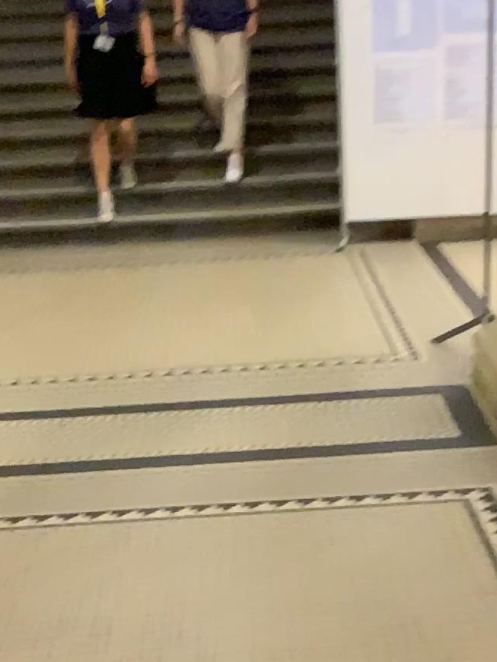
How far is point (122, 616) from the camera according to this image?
10.0 feet

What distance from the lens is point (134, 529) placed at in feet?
11.8

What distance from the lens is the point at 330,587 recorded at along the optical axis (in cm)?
314

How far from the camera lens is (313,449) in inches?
164
